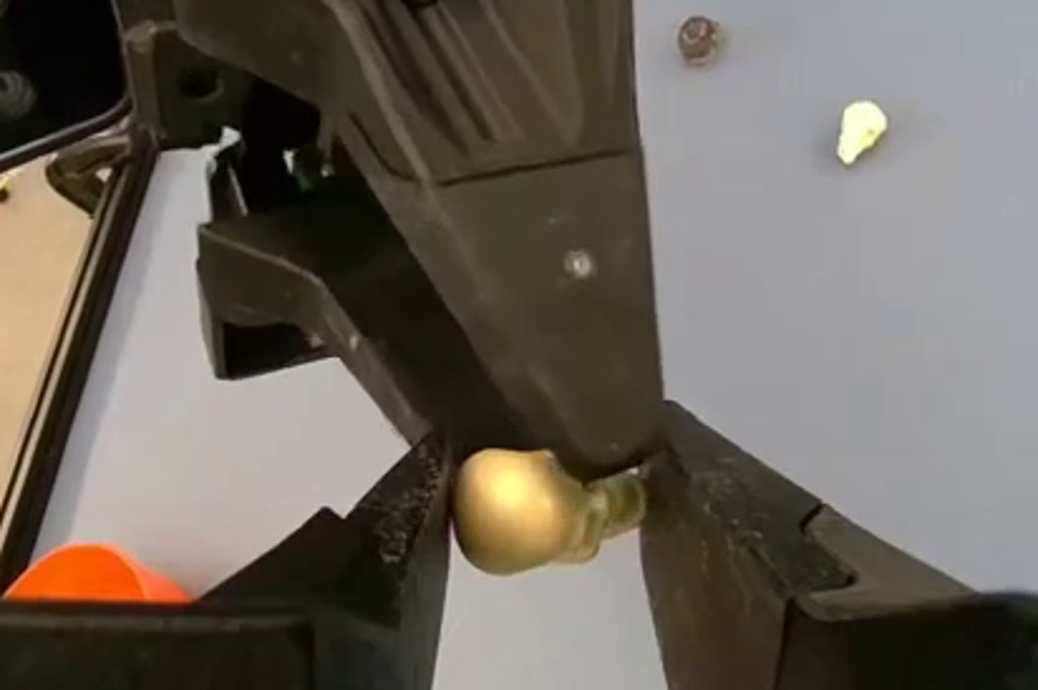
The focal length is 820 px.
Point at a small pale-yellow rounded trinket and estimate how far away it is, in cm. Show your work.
Position in the image: (515, 512)
Opposite edges: (550, 452), (550, 565)
Size in the image = 565 - 452 = 113 px
True size ≈ 1.4 cm
Distance from the camera = focal length × true size / size in the image = 820 × 1.4 / 113 = 10.2 cm
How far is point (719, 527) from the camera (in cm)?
8.0
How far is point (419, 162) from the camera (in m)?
0.095
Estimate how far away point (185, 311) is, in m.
0.476
